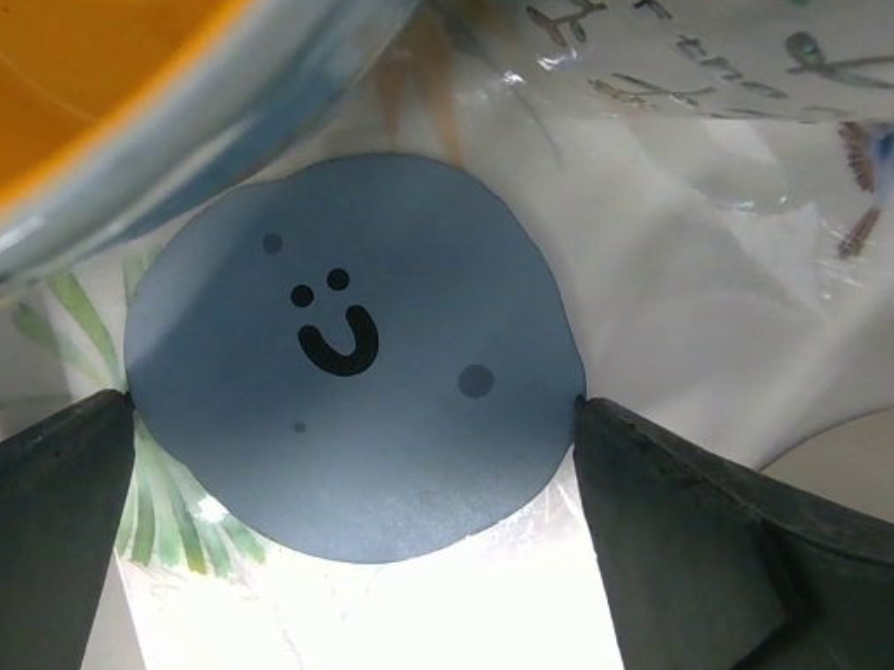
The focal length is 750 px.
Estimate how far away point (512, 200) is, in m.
0.14
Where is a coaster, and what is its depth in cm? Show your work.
Position in the image: (356, 370)
Edge pixels: (150, 428), (561, 298)
Size in the image = √((561 − 150)² + (428 − 298)²) = 431 px
Physical size ≈ 8.6 cm
Distance from the camera = focal length × physical size / size in the image = 750 × 8.6 / 431 = 15.0 cm
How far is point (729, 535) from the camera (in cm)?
8.8
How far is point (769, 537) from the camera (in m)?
0.08
